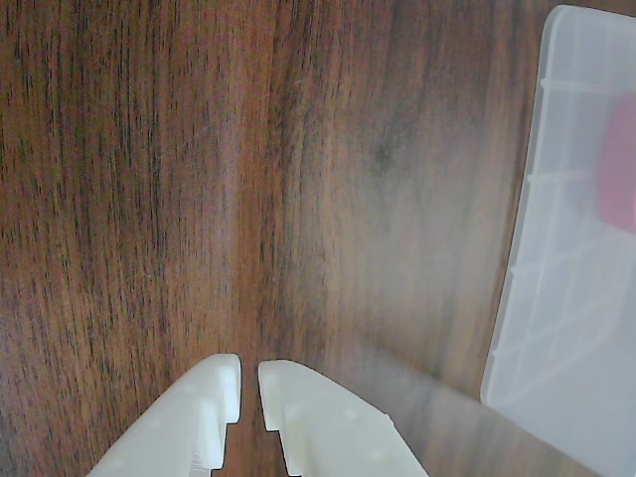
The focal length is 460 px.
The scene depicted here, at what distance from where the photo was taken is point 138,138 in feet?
0.421

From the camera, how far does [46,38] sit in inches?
4.09

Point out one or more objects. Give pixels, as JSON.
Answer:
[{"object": "box", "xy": [571, 298]}, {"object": "tape", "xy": [622, 179]}]
